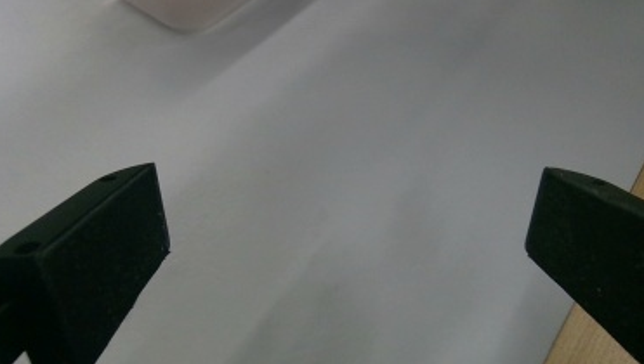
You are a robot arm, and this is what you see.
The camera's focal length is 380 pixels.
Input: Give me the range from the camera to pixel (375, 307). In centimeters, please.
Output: 13.9 cm
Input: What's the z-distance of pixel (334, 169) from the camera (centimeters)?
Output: 17.4 cm
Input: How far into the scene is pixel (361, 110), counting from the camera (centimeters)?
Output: 19.2 cm
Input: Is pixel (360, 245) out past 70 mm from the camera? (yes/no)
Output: Yes
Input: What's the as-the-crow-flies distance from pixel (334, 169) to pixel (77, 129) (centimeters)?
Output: 13.9 cm
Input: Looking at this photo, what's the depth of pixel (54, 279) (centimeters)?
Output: 6.0 cm
